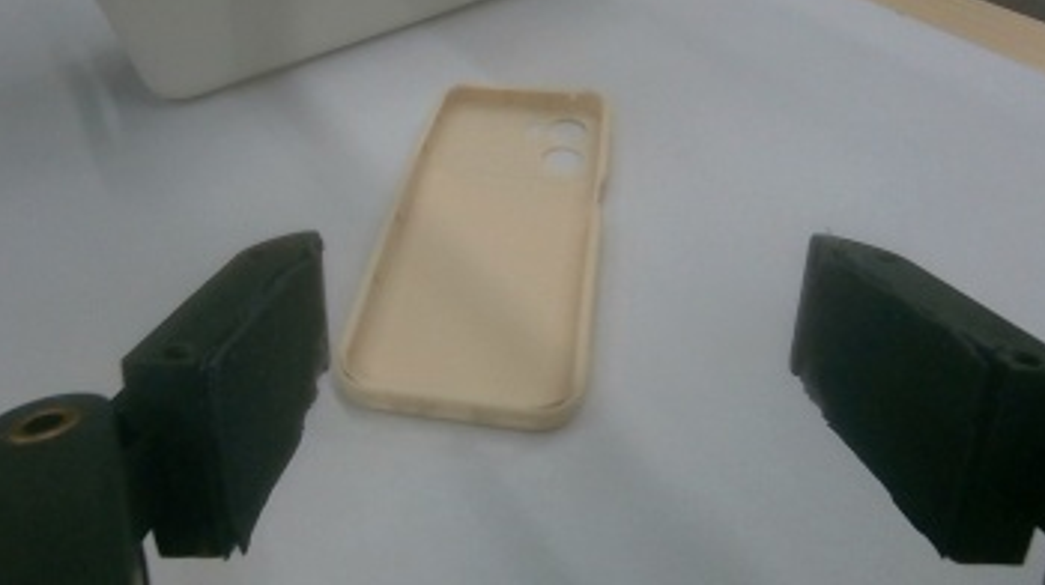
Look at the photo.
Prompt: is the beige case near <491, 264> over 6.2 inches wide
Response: no

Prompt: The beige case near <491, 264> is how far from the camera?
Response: about 246 millimetres

